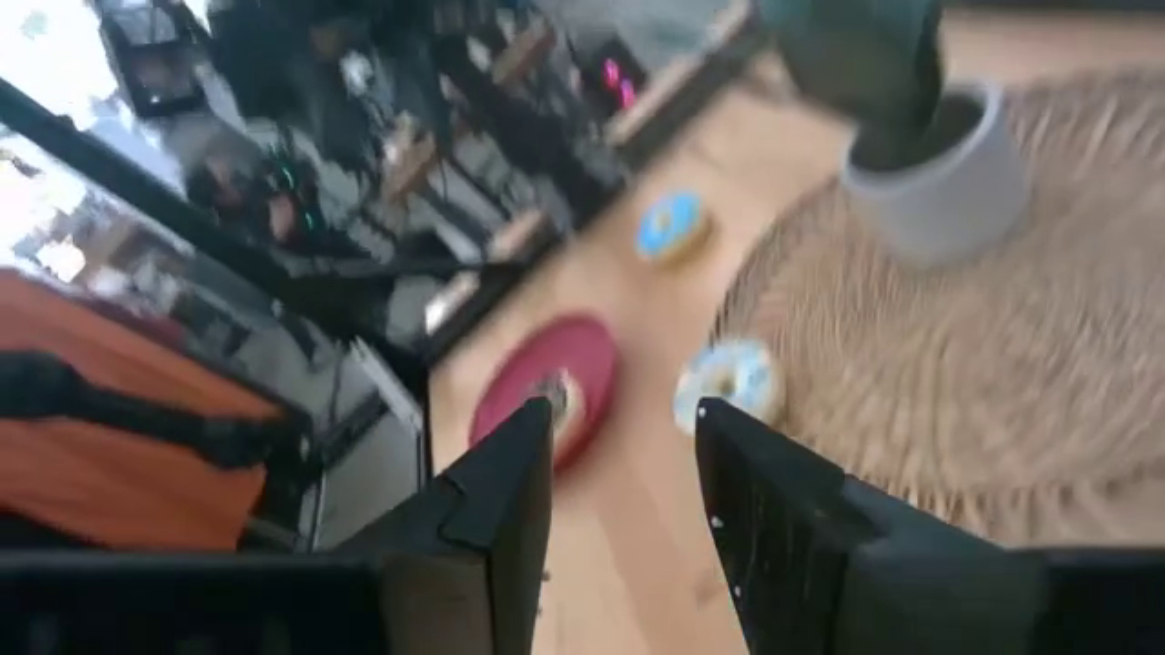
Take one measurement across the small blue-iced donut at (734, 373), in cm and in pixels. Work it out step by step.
True size ~ 7.9 cm
Edge pixels: (676, 394), (781, 376)
Apparent size = sqrt((781 - 676)**2 + (394 - 376)**2) = 107 px
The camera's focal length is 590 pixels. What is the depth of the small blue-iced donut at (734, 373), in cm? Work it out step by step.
Depth = focal length * true size / apparent size = 590 * 7.9 / 107 = 43.6 cm
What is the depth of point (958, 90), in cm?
36.1
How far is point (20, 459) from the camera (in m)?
1.64
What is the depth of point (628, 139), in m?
0.83
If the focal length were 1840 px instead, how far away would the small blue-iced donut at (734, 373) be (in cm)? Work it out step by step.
Depth = focal length * true size / apparent size = 1840 * 7.9 / 107 = 135.9 cm
